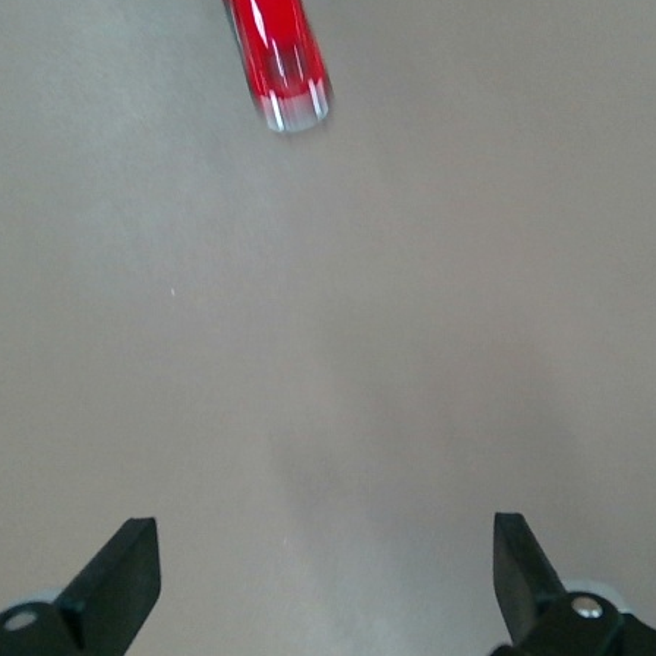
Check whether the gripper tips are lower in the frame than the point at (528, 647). No.
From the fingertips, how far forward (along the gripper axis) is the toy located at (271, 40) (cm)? The toy located at (271, 40) is 18.3cm ahead.
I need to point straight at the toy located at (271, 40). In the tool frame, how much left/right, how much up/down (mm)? Move 44mm to the left and 205mm up.
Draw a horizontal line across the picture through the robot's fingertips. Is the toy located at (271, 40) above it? Yes.
